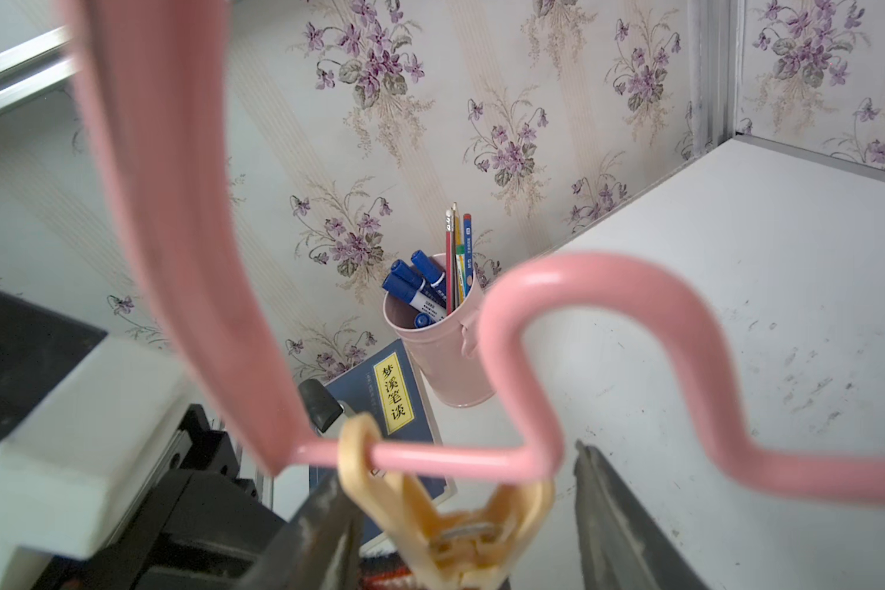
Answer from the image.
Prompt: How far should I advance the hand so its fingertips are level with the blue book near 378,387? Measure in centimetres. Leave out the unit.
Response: 26.7

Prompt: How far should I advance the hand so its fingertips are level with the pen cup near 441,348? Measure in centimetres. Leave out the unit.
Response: 21.3

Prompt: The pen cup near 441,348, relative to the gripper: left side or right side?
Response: left

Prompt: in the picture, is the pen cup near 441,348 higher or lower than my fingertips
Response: higher

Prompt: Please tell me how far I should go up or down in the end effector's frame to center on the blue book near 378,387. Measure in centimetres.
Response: down by 24.7

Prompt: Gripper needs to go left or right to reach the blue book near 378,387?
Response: left

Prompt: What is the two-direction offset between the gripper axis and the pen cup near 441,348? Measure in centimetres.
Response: left by 2.1 and down by 14.8

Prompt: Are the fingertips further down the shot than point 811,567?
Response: no

